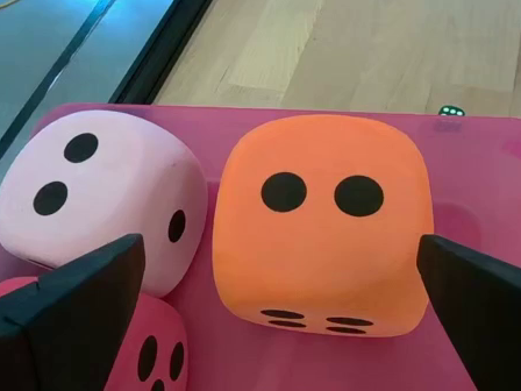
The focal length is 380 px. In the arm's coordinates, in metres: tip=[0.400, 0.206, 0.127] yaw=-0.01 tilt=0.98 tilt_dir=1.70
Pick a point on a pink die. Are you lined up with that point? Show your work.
Pink die: pixel (105, 179)
Spot straight below the gripper: (286, 280)
Error right in the image ≈ -0.077 m
Error up in the image ≈ 0.050 m
Image right, in the arm's axes = (cos(yaw), sin(yaw)) = (cos(-0.01), sin(-0.01)) = (1.000, -0.010)
Image up, in the arm's axes = (-sin(yaw), cos(yaw)) = (0.010, 1.000)
Move = error right × image right + error up × image up = -0.077 × (1.000, -0.010) + 0.050 × (0.010, 1.000) = (-0.076, 0.051) m
Goal = tip + move = (0.400, 0.206) + (-0.076, 0.051) = (0.324, 0.257) m
Length of the move = √((-0.076)² + 0.051²) = 0.092 m
Lined up (within 0.02 m)? 0.092 ≥ 0.02, so no
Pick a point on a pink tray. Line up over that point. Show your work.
Pink tray: pixel (506, 198)
Spot straight below the gripper: (286, 280)
Error right in the image ≈ 0.111 m
Error up in the image ≈ 0.058 m
Image right, in the arm's axes = (cos(yaw), sin(yaw)) = (cos(-0.01), sin(-0.01)) = (1.000, -0.010)
Image up, in the arm's axes = (-sin(yaw), cos(yaw)) = (0.010, 1.000)
Move = error right × image right + error up × image up = 0.111 × (1.000, -0.010) + 0.058 × (0.010, 1.000) = (0.112, 0.057) m
Goal = tip + move = (0.400, 0.206) + (0.112, 0.057) = (0.512, 0.263) m
Length of the move = √(0.112² + 0.057²) = 0.126 m
Lined up before the move (within 0.02 m)? 0.126 ≥ 0.02, so no
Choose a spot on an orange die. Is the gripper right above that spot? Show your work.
Orange die: pixel (325, 206)
Spot straight below the gripper: (286, 280)
Error right in the image ≈ 0.016 m
Error up in the image ≈ 0.025 m
Image right, in the arm's axes = (cos(yaw), sin(yaw)) = (cos(-0.01), sin(-0.01)) = (1.000, -0.010)
Image up, in the arm's axes = (-sin(yaw), cos(yaw)) = (0.010, 1.000)
Move = error right × image right + error up × image up = 0.016 × (1.000, -0.010) + 0.025 × (0.010, 1.000) = (0.016, 0.025) m
Goal = tip + move = (0.400, 0.206) + (0.016, 0.025) = (0.416, 0.231) m
Length of the move = √(0.016² + 0.025²) = 0.030 m
Lined up (within 0.02 m)? 0.030 ≥ 0.02, so no
